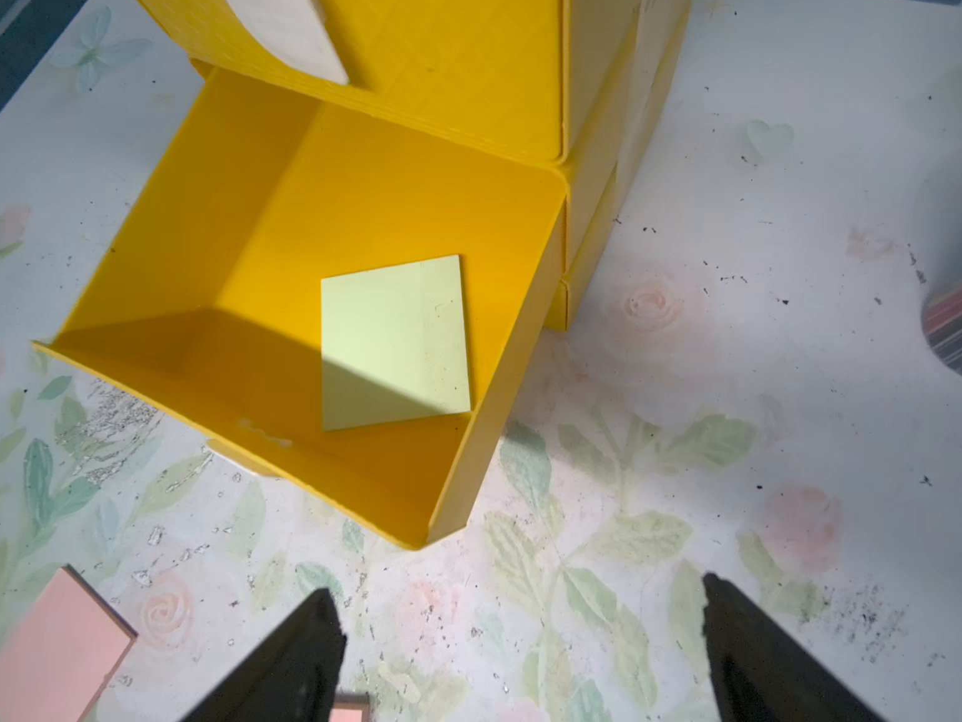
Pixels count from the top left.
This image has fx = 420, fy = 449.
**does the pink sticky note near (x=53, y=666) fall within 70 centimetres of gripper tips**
yes

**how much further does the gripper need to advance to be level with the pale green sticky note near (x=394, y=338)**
13.3 centimetres

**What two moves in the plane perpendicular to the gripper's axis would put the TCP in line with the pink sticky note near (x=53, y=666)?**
left 29.6 centimetres, down 19.4 centimetres

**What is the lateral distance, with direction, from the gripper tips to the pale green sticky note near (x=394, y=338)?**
left 6.1 centimetres

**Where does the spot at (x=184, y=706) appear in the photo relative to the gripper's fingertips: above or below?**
below

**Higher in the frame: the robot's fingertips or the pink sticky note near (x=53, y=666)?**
the robot's fingertips

